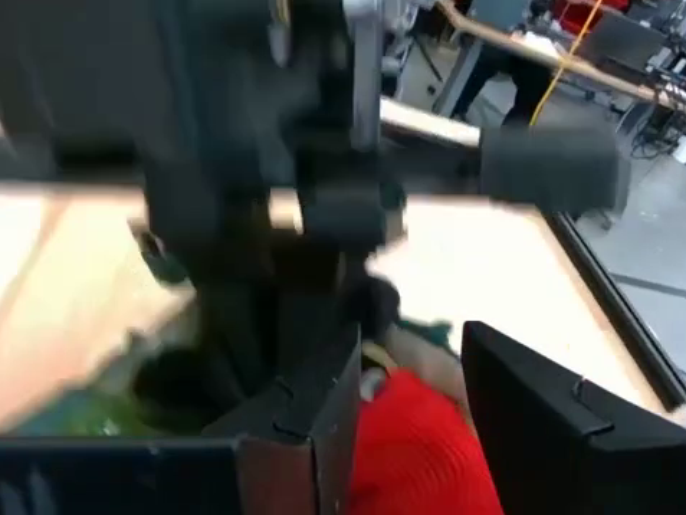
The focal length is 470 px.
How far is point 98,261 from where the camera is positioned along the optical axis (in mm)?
315

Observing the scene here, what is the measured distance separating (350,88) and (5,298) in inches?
9.91

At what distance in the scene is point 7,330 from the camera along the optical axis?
0.855 feet

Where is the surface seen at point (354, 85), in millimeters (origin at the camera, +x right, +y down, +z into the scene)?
(3, -48, 131)

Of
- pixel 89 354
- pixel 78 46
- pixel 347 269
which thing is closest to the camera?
pixel 78 46

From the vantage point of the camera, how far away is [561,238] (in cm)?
54.9

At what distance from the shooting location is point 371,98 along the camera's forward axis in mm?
136

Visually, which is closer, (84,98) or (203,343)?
(84,98)

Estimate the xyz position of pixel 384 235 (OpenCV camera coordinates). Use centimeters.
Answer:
(1.2, -0.6, 13.3)

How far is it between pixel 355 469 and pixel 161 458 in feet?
0.357

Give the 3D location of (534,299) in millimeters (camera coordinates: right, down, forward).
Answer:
(185, 41, 441)

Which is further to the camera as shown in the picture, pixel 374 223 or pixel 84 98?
pixel 374 223

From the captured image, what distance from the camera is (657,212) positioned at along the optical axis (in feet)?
10.875

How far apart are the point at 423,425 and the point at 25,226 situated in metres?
0.303

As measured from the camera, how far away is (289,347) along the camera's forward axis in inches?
6.06

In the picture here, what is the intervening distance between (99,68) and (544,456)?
9.8 centimetres

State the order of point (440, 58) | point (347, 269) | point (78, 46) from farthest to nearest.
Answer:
point (440, 58) → point (347, 269) → point (78, 46)

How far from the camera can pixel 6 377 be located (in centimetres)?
24.2

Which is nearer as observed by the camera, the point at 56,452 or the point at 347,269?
the point at 56,452

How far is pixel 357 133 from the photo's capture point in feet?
0.442

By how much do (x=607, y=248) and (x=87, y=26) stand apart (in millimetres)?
2969

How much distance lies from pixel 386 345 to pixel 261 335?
4.3 centimetres

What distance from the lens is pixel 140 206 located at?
1.198 feet
